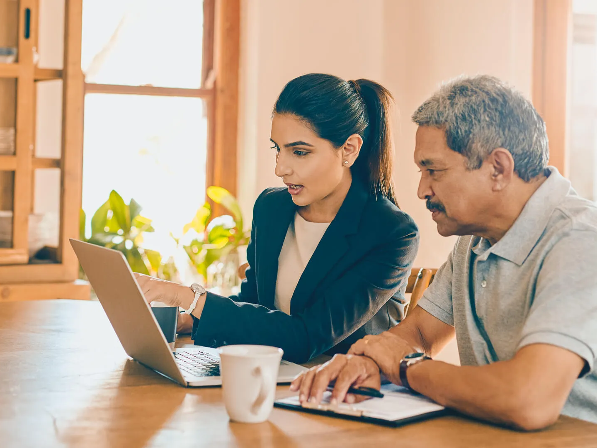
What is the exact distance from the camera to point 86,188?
3698 mm

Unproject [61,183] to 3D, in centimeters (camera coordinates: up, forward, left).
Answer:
(16, 298, 93)

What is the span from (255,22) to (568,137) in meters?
1.59

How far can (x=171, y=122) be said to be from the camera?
3848mm

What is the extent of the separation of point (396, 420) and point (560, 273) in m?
0.34

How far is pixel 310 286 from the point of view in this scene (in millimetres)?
1677

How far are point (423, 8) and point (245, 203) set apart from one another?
1.28 meters

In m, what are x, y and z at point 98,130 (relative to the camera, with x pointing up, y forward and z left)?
(0.46, 3.72, 0.98)

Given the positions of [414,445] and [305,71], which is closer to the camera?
[414,445]

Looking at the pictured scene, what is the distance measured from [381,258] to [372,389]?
0.55m

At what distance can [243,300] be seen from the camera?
1.96m

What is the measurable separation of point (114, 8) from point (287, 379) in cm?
295

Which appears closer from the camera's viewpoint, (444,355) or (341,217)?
(341,217)

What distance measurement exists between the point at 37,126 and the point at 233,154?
114 cm

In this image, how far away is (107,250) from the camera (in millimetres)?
1114

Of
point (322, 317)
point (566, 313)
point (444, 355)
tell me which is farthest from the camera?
point (444, 355)

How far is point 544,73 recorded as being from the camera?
302cm

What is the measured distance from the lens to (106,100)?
3.73 m

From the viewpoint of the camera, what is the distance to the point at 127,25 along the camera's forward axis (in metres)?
3.72

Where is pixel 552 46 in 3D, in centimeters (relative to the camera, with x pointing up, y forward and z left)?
(70, 298, -101)

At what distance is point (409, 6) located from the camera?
365 cm

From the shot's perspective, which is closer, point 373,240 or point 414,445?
point 414,445

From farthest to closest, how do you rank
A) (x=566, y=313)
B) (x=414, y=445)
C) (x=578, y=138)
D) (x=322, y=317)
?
(x=578, y=138), (x=322, y=317), (x=566, y=313), (x=414, y=445)
